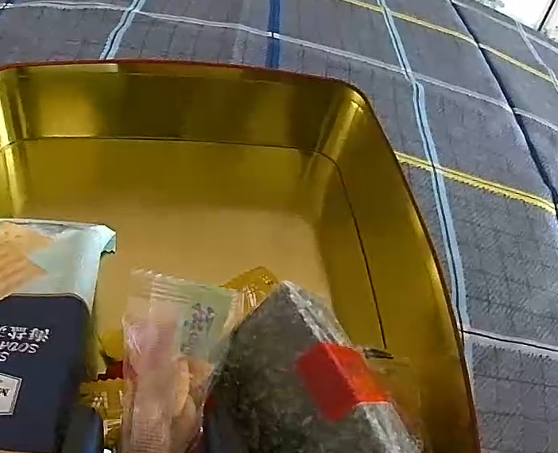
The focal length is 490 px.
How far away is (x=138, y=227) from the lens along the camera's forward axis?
0.206 m

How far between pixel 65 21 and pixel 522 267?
33.3 centimetres

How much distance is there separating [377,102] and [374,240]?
0.440 feet

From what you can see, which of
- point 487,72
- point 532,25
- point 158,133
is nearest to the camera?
point 158,133

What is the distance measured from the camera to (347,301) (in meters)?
0.209

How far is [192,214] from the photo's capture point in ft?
0.714

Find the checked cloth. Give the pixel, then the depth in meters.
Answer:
(552, 204), 0.305 meters

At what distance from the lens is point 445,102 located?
13.45 inches

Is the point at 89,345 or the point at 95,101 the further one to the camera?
the point at 95,101

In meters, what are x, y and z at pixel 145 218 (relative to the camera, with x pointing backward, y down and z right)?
(-0.210, -0.004, -0.059)

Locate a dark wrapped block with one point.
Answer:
[314,395]

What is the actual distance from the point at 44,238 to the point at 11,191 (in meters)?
0.061

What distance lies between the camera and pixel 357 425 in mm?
104

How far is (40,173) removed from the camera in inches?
8.29

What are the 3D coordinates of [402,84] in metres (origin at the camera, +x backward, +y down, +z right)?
(-0.340, -0.103, 0.093)

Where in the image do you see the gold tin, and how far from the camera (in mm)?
[179,109], 226 mm

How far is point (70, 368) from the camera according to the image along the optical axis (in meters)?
0.118

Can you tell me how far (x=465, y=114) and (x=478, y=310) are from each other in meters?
0.169

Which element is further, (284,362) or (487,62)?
(487,62)

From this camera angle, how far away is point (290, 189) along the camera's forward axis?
0.242m
